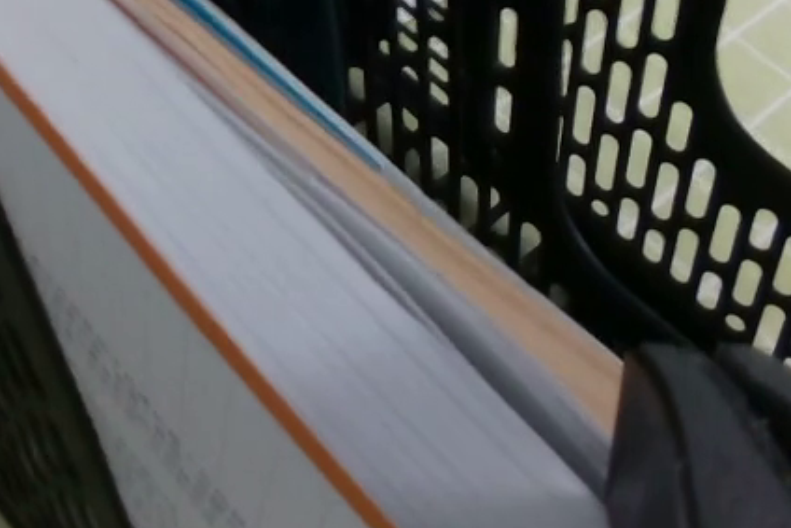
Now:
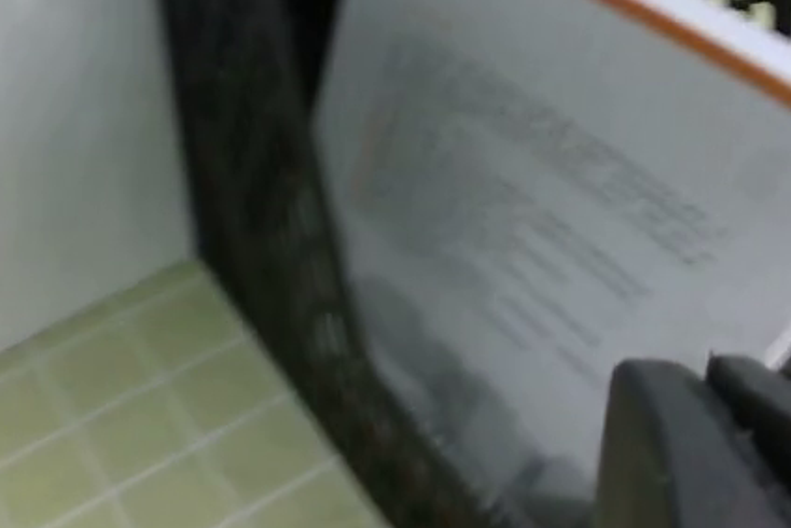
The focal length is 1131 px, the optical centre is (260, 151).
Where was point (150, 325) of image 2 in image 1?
out of view
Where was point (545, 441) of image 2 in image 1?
out of view
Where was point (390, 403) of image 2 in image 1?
out of view
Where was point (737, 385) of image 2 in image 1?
on the gripper
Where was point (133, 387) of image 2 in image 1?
out of view
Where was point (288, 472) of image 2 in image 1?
out of view
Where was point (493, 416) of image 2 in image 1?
out of view
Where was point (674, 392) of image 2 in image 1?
on the gripper
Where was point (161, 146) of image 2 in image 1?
out of view
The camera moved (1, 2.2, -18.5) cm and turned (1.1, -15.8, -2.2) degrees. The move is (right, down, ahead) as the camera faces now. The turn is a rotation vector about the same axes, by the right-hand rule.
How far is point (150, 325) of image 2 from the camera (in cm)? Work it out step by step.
Same point in image 1: out of view, so can't triangulate
Depth by eye ~ 61.1 cm
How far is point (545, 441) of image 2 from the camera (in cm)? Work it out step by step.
Same point in image 1: out of view, so can't triangulate
Depth by eye ~ 45.7 cm
